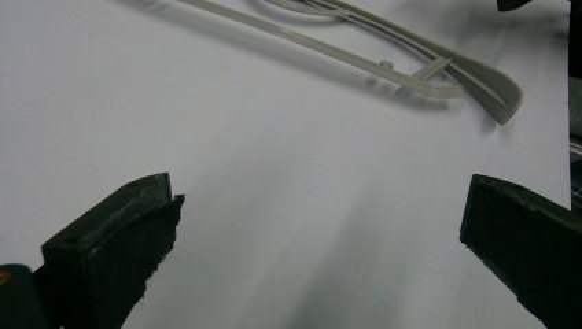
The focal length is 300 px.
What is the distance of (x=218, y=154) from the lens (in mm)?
197

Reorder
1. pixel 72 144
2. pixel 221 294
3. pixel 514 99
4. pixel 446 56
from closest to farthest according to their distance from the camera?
pixel 221 294
pixel 72 144
pixel 514 99
pixel 446 56

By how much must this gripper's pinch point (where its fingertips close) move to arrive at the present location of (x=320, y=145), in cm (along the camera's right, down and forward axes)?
(1.1, -2.0, 9.2)

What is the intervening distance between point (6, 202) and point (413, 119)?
0.268 meters

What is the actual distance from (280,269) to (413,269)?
0.235 ft

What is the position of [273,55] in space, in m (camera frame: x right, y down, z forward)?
(-0.015, -0.096, 0.262)

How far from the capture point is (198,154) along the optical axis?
0.644ft

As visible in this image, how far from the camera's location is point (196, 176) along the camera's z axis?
7.34 inches

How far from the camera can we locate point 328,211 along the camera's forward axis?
0.177 meters

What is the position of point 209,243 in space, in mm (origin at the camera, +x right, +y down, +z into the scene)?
(-45, 43, 162)

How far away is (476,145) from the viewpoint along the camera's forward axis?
21.4 centimetres

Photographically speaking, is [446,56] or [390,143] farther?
[446,56]

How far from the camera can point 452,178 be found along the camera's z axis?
196mm

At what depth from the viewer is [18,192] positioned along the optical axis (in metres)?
0.174

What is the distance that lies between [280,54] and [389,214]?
16.9 cm

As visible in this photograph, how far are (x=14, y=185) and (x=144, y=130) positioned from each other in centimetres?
7.9

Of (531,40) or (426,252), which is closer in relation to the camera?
(426,252)

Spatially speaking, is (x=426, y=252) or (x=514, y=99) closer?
(x=426, y=252)

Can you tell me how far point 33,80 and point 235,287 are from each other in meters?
0.228

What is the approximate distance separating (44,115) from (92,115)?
0.107ft

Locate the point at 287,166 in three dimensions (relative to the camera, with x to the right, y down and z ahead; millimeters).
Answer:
(-2, 1, 194)

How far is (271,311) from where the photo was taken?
0.473 ft

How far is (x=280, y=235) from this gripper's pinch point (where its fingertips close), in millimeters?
64

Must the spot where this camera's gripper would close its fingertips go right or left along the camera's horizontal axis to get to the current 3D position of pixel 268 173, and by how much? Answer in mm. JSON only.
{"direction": "left", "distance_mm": 24}

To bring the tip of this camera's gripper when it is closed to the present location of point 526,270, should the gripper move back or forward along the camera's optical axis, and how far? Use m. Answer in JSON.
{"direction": "back", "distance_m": 0.040}

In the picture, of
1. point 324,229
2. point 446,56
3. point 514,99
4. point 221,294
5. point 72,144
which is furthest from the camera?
point 446,56

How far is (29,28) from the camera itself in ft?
0.879
